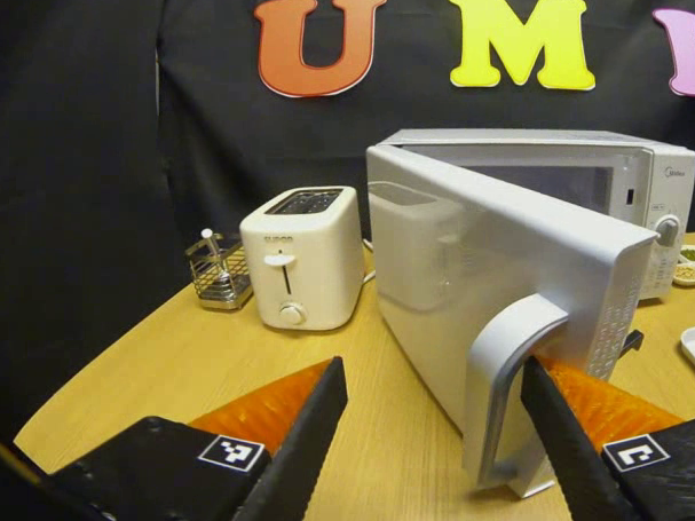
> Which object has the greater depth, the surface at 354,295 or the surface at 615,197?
The surface at 354,295.
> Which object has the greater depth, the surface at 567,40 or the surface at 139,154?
The surface at 139,154.
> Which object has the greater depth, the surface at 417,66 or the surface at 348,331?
The surface at 417,66.
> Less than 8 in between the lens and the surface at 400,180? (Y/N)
N.
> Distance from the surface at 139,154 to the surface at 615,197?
~35.6 in.
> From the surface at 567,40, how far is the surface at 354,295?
~29.5 in.
